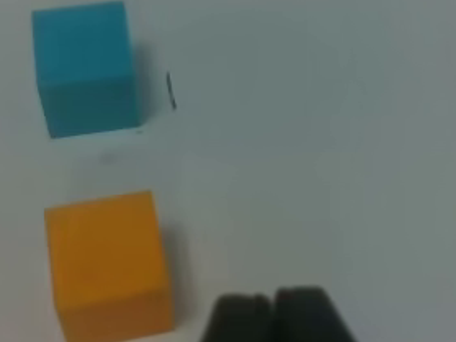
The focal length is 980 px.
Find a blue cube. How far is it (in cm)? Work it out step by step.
Pixel: (84, 53)
Edges: (77, 7), (92, 131)
Span in pixels = sqrt((92 - 77)^2 + (131 - 7)^2) = 125 px
True span ≈ 5.3 cm
Depth = focal length * true span / span in pixels = 980 * 5.3 / 125 = 41.6 cm
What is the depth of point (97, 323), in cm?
35.6
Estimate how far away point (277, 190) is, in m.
0.41
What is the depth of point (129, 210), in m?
0.36
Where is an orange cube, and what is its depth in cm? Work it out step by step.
Pixel: (113, 295)
Edges: (95, 200), (121, 341)
Span in pixels = sqrt((121 - 95)^2 + (341 - 200)^2) = 143 px
True span ≈ 5.4 cm
Depth = focal length * true span / span in pixels = 980 * 5.4 / 143 = 37.0 cm
